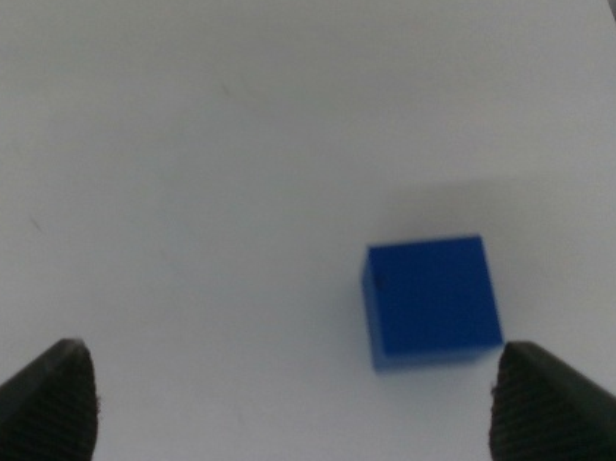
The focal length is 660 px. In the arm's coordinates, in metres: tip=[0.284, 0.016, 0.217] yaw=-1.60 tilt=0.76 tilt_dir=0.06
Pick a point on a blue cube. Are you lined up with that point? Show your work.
Blue cube: at (430, 302)
Spot straight below the gripper: (313, 453)
Error right in the image ≈ 0.052 m
Error up in the image ≈ 0.059 m
Image right, in the arm's axes = (cos(yaw), sin(yaw)) = (cos(-1.60), sin(-1.60)) = (-0.029, -1.000)
Image up, in the arm's axes = (-sin(yaw), cos(yaw)) = (1.000, -0.029)
Move = error right × image right + error up × image up = 0.052 × (-0.029, -1.000) + 0.059 × (1.000, -0.029) = (0.057, -0.054) m
New position = tip + move = (0.284, 0.016) + (0.057, -0.054) = (0.341, -0.038) m
Distance to move = √(0.057² + (-0.054)²) = 0.079 m
Lined up (within 0.02 m)? 0.079 ≥ 0.02, so no
